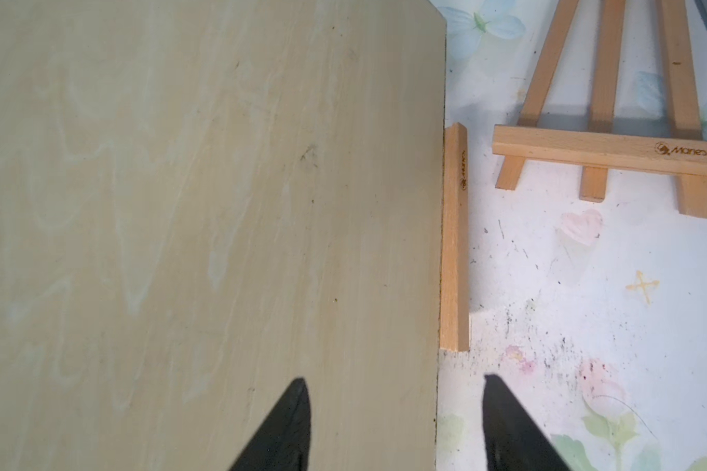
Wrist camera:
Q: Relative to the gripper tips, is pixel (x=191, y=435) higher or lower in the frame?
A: Lower
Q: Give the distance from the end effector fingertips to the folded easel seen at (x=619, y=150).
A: About 30.1 cm
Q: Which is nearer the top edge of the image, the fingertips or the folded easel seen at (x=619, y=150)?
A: The folded easel seen at (x=619, y=150)
